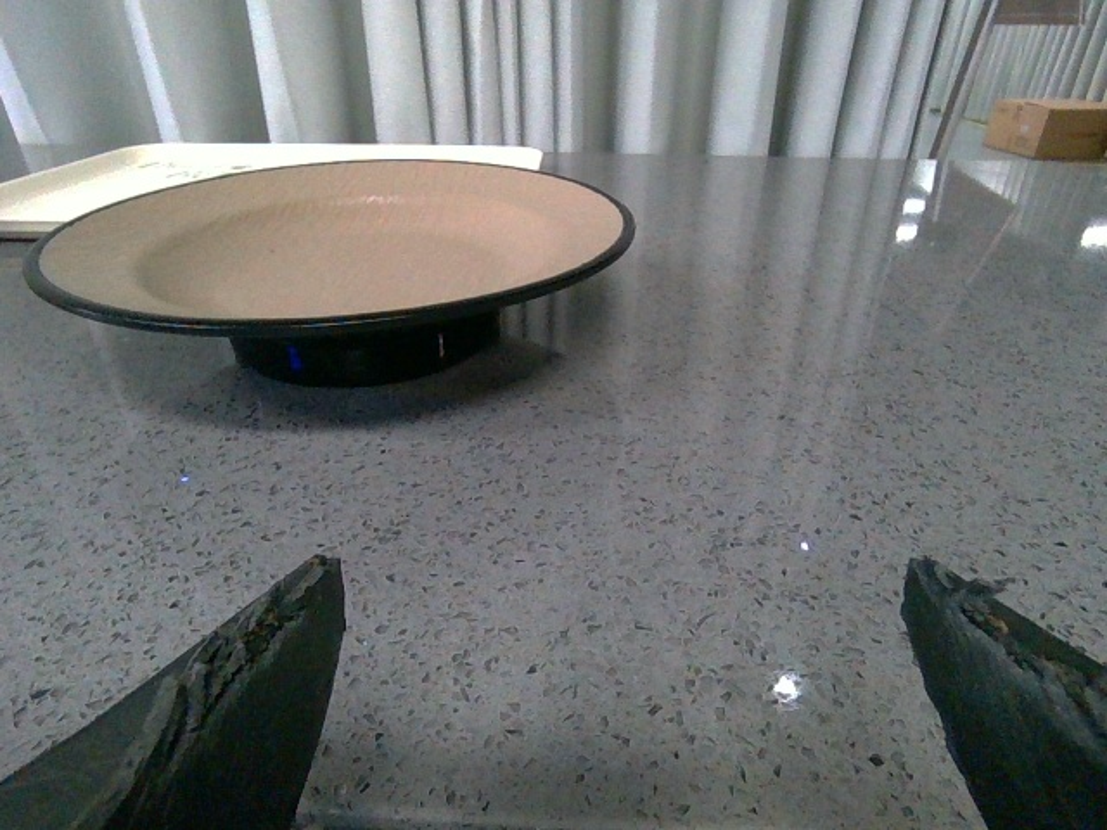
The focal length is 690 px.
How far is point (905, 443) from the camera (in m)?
0.227
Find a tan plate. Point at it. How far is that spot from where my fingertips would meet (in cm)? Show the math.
Where the fingertips would meet: pixel (608, 578), depth ≈ 10.0 cm
Tan plate: pixel (364, 246), depth ≈ 33.9 cm
Forward = object depth − fingertip depth = 33.9 − 10.0 = 23.9 cm
Right of the fingertips ≈ -10.1 cm
Down from the fingertips ≈ -11.0 cm
Distance = √(forward² + right² + down²) = √(23.9² + (-10.1)² + (-11.0)²) = 28.2 cm
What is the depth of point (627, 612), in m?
0.162
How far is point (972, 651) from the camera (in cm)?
8.5
